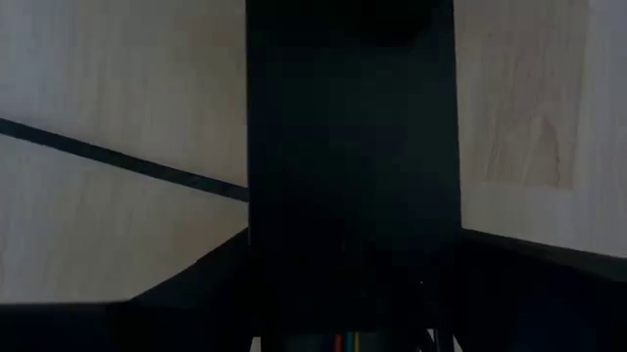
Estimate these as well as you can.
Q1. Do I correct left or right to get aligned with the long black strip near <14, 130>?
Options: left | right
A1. left

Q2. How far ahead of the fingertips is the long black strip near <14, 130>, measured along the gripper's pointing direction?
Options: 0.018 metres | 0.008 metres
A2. 0.018 metres

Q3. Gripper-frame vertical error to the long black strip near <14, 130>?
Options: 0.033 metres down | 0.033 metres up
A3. 0.033 metres up

